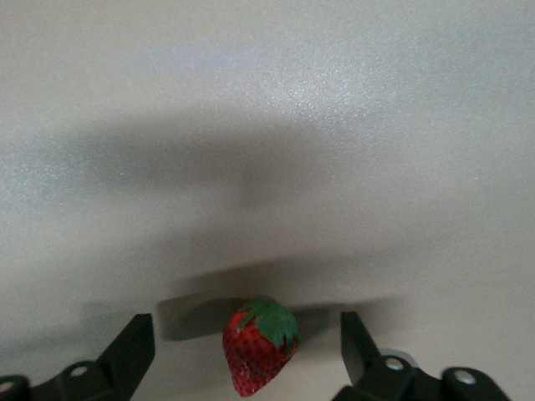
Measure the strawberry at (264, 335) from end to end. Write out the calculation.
Real span: about 3.2 cm
Endpoints: (230, 367), (289, 313)
Span in the image = sqrt((289 - 230)^2 + (367 - 313)^2) = 80 px
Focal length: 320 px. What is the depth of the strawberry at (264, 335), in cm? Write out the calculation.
Distance = focal length * real span / span in the image = 320 * 3.2 / 80 = 12.8 cm
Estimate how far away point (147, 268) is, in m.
0.141
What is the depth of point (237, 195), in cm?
13.5
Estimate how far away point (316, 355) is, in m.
0.152
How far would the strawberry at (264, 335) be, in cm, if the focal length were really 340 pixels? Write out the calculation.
Distance = focal length * real span / span in the image = 340 * 3.2 / 80 = 13.6 cm
